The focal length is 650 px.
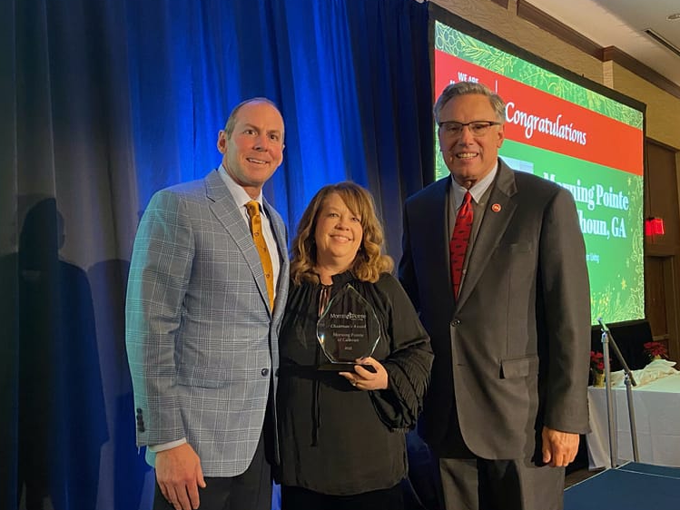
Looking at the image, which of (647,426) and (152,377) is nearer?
(152,377)

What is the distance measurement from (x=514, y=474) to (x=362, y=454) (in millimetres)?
399

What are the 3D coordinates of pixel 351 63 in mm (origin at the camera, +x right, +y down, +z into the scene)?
(54, -906, 3089)

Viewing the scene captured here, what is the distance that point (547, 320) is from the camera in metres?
1.59

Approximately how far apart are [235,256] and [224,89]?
1.23 meters

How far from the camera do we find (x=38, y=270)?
1.85 metres

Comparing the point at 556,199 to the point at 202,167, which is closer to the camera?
the point at 556,199

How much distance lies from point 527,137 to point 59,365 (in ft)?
11.0

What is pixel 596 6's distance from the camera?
5.31 meters

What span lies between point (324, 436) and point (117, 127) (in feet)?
4.13

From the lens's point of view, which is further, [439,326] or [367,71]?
[367,71]

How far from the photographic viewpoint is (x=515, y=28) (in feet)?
16.1

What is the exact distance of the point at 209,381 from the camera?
4.44 feet

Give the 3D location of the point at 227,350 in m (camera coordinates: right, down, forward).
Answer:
(-0.24, 0.21, 1.37)

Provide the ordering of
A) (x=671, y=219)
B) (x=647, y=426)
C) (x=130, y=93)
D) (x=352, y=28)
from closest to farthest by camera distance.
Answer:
1. (x=130, y=93)
2. (x=352, y=28)
3. (x=647, y=426)
4. (x=671, y=219)

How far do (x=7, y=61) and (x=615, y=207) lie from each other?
4.75 m

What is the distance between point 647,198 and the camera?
22.2 ft

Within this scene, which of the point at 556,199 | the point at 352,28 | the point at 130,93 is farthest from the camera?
the point at 352,28

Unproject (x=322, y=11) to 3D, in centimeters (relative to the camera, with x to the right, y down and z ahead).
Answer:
(-8, -111, 297)

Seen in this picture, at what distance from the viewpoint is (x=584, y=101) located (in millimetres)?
4999

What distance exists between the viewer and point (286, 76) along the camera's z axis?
274 centimetres

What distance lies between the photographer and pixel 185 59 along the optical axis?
2.32 meters

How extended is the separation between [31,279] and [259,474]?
3.05ft
